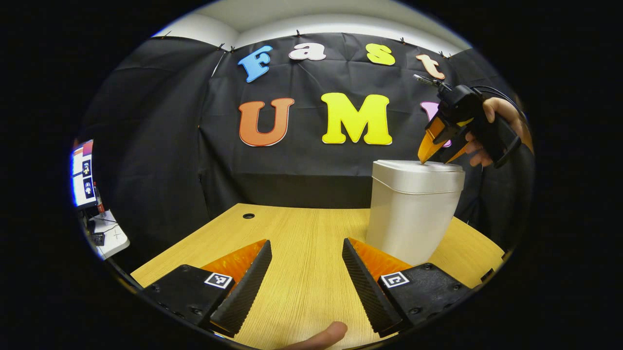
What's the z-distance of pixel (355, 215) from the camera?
Approx. 632 millimetres

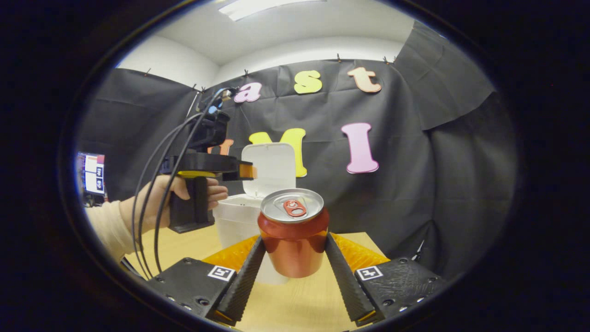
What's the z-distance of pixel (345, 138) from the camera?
Approx. 718 millimetres

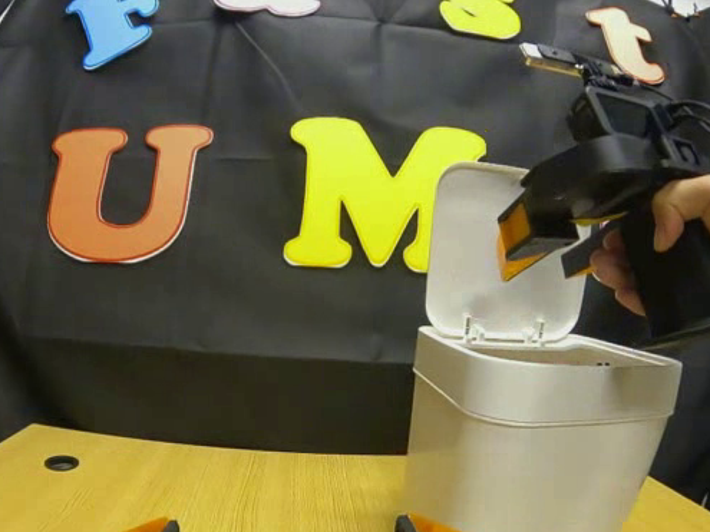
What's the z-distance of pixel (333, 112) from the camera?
Approx. 804 millimetres

